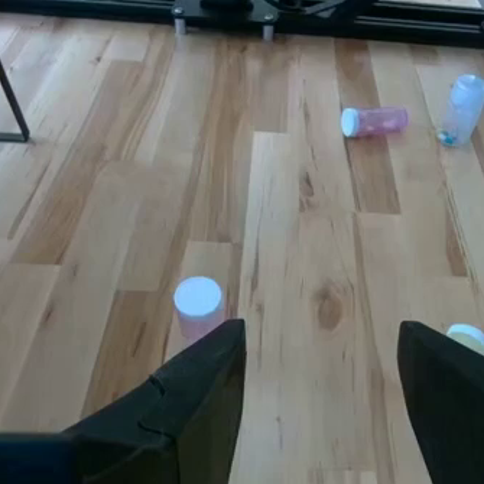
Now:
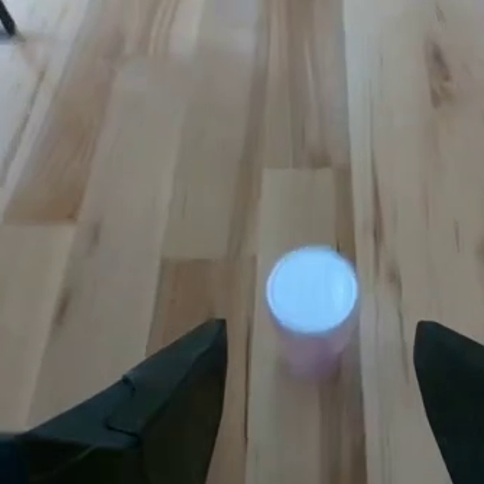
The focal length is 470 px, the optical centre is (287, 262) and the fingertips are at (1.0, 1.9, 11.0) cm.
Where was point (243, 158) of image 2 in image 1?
[175, 232]
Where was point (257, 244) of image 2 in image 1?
[178, 285]
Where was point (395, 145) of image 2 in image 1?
[272, 232]
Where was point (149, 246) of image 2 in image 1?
[109, 282]
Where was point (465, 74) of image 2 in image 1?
[323, 193]
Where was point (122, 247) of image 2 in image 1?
[90, 282]
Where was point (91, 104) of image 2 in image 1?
[78, 189]
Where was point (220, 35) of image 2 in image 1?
[170, 154]
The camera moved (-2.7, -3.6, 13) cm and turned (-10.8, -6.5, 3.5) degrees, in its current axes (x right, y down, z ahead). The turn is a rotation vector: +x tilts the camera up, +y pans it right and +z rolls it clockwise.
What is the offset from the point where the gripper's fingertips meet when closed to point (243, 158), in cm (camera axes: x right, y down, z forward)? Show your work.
In image 1: (175, 232)
Lens distortion: small, but there's too little parallax to triangulate reliably
Depth: about 23.4 cm
Right of the camera = (x - centre x) * depth / focal length = (243 - 287) * 23.4 / 470 = -2.2 cm
Down from the camera = (y - centre y) * depth / focal length = (158 - 262) * 23.4 / 470 = -5.2 cm
Offset = (right, down, depth) - fingertips = (-2.2, -5.2, 23.4) - (1.0, 1.9, 11.0) = (-3.2, -7.1, 12.4) cm
Would closing now pinch that exact spot? no
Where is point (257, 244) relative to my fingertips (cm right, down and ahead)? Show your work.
In image 1: (178, 285)
Lens distortion: small
With the camera's turn undone = (178, 285) rotated by (10.8, 6.5, -3.5) degrees = (231, 201)
Shift in y = 201 - 244 = -43 px
Pixels from centre = 201 - 262 = -61 px
Depth = (focal length * move down - pixels from centre * move ahead) / shift = (470 * (-3.6) - (-61) * 13) / (-43) = (-1692 - (-793)) / (-43) = -899 / (-43) = 20.9 cm
Right of the camera = (x - centre x) * depth / focal length = (257 - 287) * 20.9 / 470 = -1.3 cm
Down from the camera = (y - centre y) * depth / focal length = (244 - 262) * 20.9 / 470 = -0.8 cm
Offset = (right, down, depth) - fingertips = (-1.3, -0.8, 20.9) - (1.0, 1.9, 11.0) = (-2.3, -2.7, 9.9) cm
Would closing now pinch that exact spot? no
